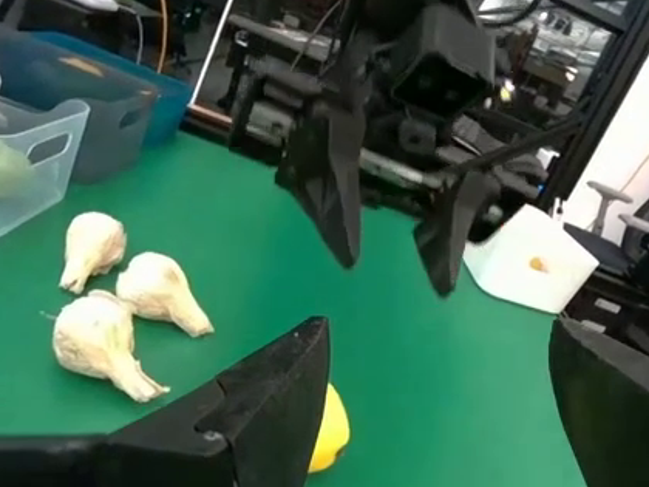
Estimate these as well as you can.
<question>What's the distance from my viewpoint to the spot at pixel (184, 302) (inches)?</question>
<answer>Somewhere near 14.1 in.</answer>
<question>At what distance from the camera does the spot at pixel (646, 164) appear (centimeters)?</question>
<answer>I'd say 292.3 cm.</answer>
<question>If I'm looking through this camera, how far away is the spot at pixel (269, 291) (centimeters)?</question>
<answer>Depth: 44.7 cm.</answer>
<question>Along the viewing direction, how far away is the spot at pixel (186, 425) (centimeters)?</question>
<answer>Roughly 6.4 cm.</answer>
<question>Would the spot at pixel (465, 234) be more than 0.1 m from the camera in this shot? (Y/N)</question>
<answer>Y</answer>
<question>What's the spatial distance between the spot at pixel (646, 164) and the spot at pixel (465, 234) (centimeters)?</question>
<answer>Approximately 333.5 cm.</answer>
